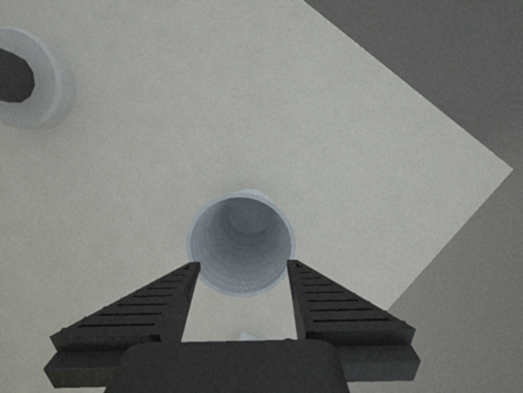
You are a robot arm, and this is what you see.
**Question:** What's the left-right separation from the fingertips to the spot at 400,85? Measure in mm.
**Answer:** 148 right

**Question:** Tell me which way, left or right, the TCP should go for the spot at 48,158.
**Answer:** left

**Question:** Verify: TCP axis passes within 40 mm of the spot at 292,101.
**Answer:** no

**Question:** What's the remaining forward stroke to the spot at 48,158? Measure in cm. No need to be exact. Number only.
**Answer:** 15

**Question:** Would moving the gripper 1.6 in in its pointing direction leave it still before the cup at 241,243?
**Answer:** yes

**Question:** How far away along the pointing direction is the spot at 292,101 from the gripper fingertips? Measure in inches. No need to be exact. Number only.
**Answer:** 6

